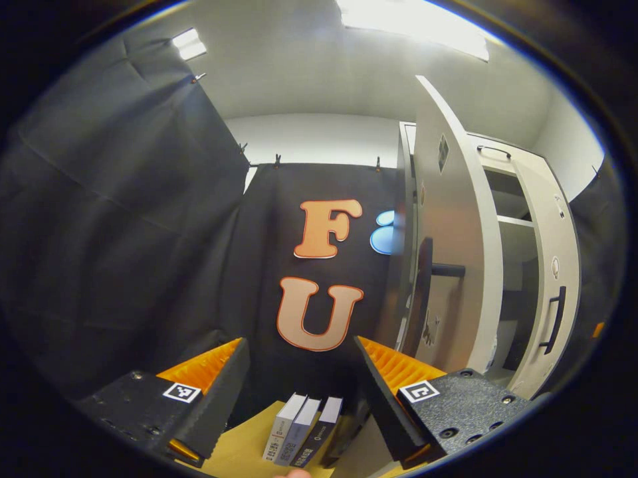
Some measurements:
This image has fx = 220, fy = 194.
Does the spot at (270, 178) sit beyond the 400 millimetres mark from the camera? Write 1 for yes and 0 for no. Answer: 1
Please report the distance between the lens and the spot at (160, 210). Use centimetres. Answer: Roughly 50.0 centimetres from the viewpoint.
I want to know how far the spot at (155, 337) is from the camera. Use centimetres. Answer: Roughly 43.8 centimetres.
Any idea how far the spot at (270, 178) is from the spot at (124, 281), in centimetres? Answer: Best guess: 91.6 centimetres.
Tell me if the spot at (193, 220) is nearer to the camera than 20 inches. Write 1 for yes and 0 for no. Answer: 0
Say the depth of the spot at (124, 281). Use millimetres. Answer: 367 millimetres or so.
